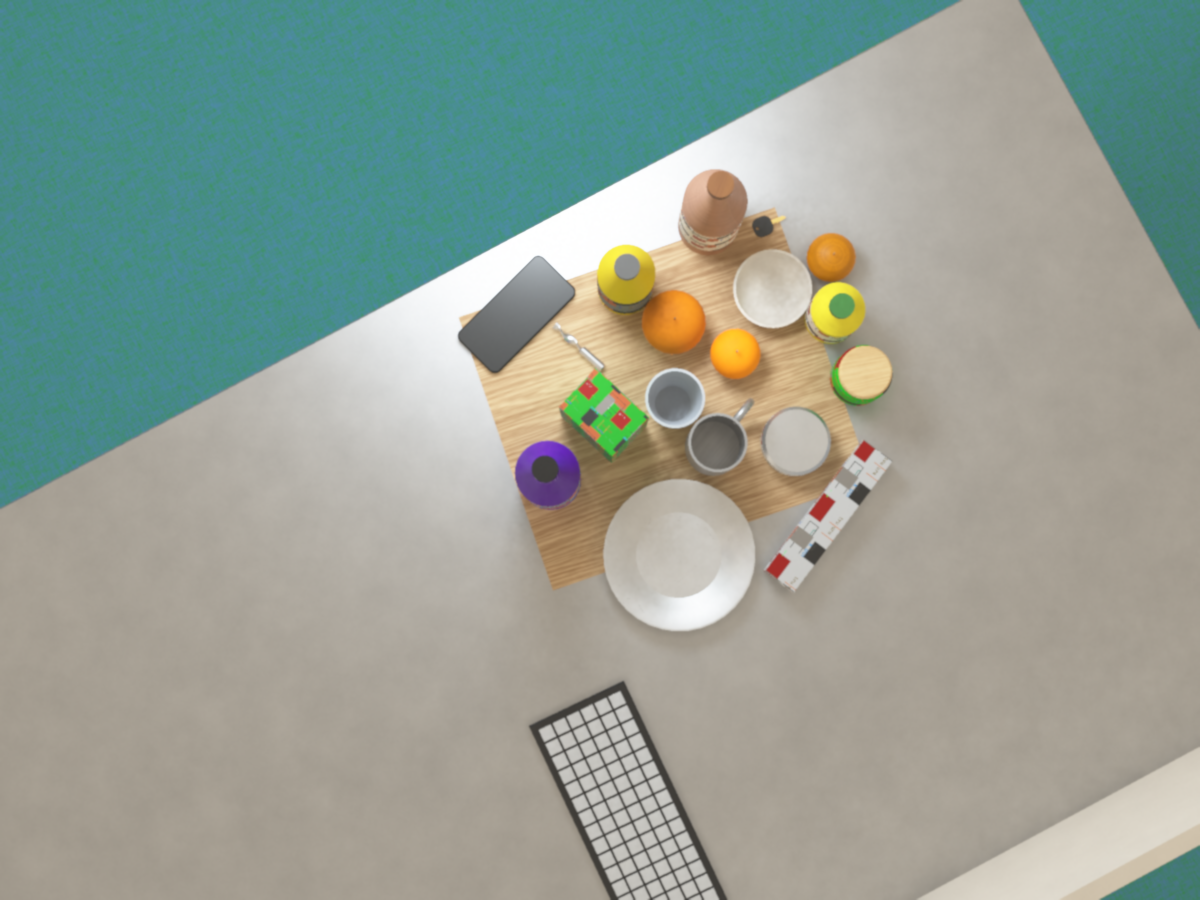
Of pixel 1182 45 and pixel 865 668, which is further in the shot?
pixel 1182 45

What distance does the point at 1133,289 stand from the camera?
9.200ft

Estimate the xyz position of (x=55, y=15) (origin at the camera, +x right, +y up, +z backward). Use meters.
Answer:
(-0.879, 0.701, -3.618)

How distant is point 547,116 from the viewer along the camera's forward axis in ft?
11.841

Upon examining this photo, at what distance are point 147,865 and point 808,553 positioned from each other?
0.901 meters

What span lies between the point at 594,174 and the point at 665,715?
1136 millimetres

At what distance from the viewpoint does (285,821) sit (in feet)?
9.085

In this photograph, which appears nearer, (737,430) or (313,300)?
(737,430)

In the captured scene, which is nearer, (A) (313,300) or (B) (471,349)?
(B) (471,349)

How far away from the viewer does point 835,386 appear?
2.750 m

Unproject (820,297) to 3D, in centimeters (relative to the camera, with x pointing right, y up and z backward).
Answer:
(26.6, 18.4, -269.9)

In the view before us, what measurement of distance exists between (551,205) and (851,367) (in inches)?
40.18

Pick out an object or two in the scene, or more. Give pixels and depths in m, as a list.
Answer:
- keyboard [624, 801]: 2.754 m
- plate [679, 555]: 2.782 m

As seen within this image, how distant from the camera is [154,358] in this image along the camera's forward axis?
358.9 centimetres

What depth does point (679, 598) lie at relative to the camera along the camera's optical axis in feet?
9.117

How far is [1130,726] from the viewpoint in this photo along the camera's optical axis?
277.5 cm

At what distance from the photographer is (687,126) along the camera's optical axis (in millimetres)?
3608

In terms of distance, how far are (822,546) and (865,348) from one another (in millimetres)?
250
